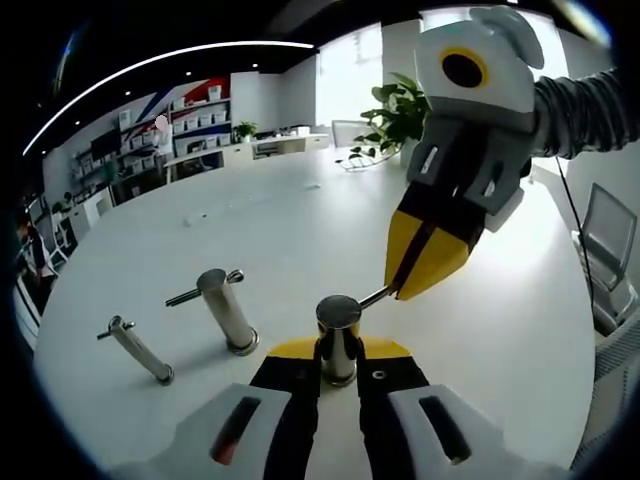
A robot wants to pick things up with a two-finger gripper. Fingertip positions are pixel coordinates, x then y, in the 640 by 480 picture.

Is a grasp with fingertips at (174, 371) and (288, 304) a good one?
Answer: No

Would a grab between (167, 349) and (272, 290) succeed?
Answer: Yes

